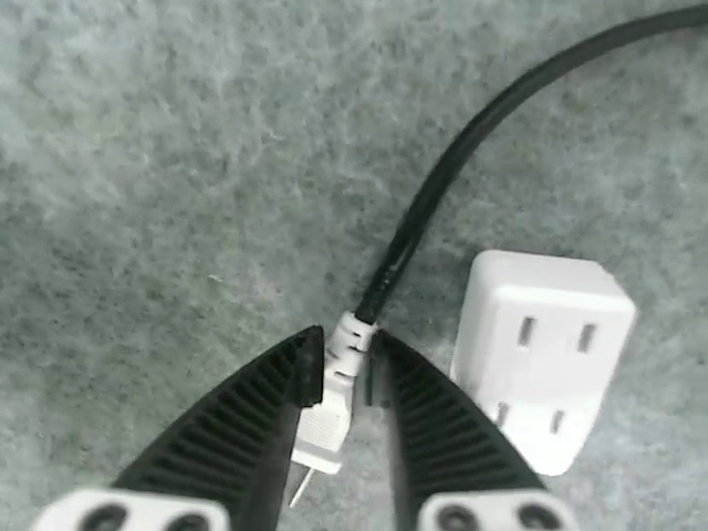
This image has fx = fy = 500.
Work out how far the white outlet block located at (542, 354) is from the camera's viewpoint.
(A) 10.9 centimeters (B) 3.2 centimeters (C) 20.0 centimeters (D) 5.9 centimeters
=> A
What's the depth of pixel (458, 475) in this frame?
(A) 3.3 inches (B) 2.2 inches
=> A
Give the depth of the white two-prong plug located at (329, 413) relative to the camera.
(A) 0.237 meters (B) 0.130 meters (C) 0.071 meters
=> B
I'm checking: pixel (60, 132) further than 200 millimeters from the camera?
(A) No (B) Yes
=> A
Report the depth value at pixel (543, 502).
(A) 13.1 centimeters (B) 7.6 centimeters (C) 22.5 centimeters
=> B
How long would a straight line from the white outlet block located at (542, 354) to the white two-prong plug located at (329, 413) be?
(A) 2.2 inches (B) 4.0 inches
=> A
